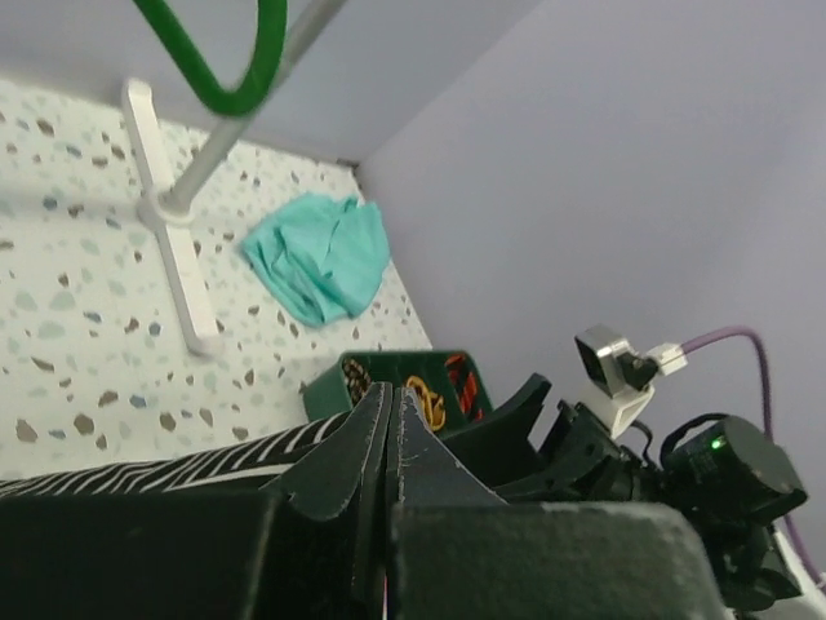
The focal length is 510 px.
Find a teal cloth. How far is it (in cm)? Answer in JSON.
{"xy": [291, 248], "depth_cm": 68.7}
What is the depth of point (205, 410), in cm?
51.7
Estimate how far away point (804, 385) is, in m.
0.647
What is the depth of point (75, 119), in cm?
55.9
